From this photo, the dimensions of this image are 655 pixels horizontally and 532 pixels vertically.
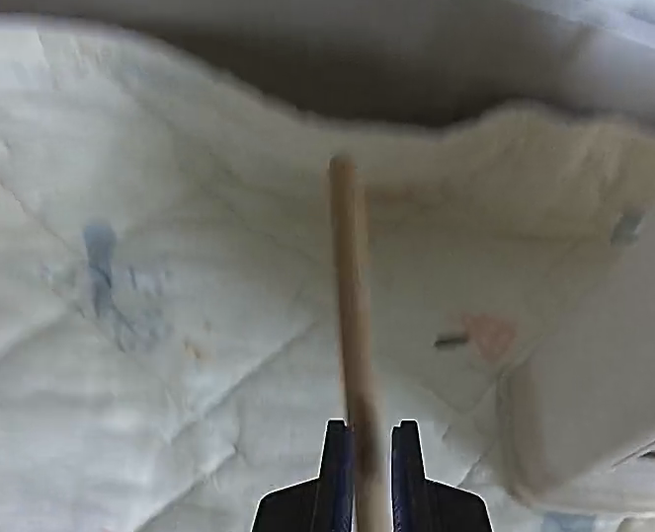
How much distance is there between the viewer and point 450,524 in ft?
0.268

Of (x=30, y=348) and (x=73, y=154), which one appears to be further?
(x=73, y=154)

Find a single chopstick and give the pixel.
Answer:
(349, 279)

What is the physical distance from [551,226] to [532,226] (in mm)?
10

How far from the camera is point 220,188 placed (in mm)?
248

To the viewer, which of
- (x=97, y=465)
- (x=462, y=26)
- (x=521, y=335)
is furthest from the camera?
(x=521, y=335)

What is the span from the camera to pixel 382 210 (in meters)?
0.264

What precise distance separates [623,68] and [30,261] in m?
0.249

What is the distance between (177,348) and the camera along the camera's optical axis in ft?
0.685

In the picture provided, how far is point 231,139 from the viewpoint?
0.225 metres

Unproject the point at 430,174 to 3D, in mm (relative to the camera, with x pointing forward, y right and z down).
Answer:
(240, 41, -37)

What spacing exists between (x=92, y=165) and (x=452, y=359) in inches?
6.35

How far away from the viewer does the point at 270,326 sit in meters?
0.223

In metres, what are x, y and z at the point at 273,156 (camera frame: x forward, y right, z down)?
(0.229, -0.021, -0.042)

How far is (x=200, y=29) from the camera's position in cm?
20.3

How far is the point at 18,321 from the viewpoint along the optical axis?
20.0 centimetres

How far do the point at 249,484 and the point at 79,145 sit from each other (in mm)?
142

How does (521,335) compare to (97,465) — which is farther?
(521,335)
